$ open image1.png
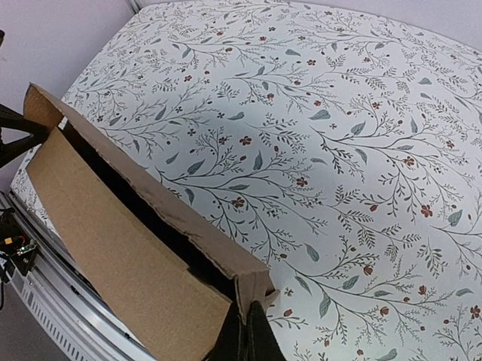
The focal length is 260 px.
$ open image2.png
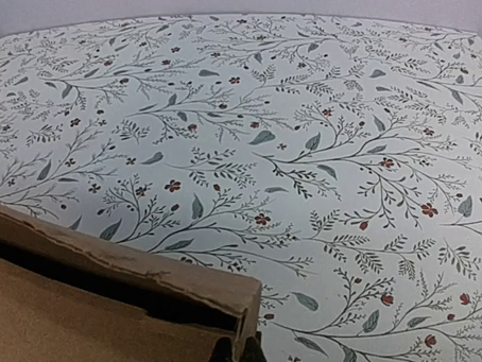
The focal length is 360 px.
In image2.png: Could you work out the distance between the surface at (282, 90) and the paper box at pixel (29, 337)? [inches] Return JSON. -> {"estimate_in": 17}
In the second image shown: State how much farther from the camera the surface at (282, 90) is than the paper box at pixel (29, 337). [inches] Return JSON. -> {"estimate_in": 15}
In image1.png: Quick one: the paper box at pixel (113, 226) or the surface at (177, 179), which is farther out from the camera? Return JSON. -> {"estimate": "surface at (177, 179)"}
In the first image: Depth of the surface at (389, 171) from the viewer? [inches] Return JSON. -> {"estimate_in": 12}
